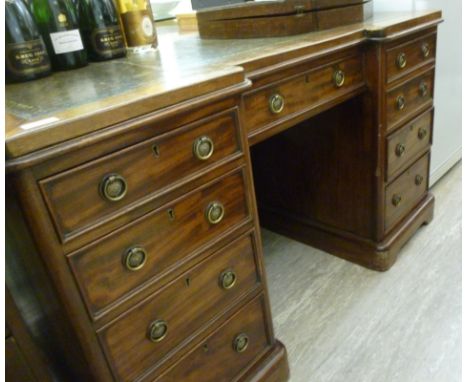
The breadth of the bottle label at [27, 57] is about 3.6 in.
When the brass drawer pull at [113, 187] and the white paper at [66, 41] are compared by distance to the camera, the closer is the brass drawer pull.
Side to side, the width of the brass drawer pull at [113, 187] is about 1.8 in.
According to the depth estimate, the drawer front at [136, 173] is 38.2 in from the camera.
